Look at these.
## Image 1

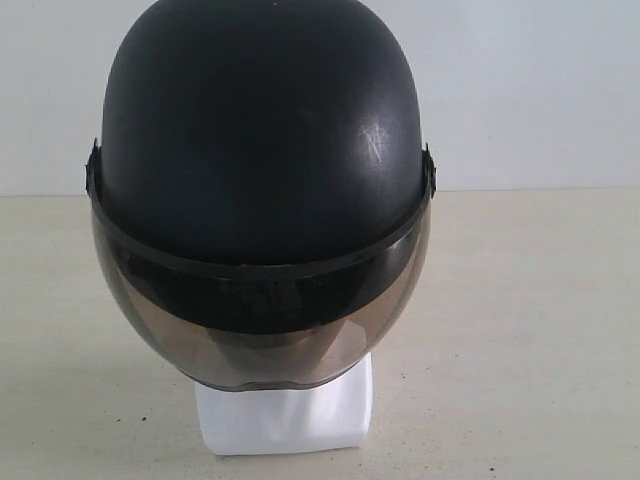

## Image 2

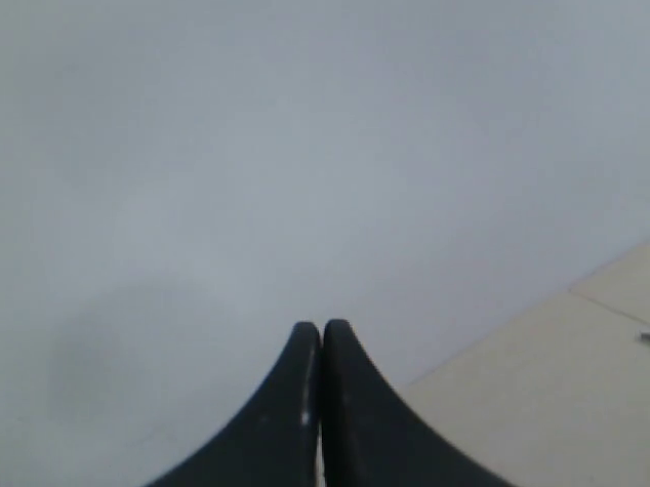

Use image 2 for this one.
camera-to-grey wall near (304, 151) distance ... 24.2 in
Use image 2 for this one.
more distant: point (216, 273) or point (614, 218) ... point (614, 218)
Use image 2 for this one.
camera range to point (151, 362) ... 25.6 in
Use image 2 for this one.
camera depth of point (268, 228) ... 24.9 in
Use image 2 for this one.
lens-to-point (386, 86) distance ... 24.3 in
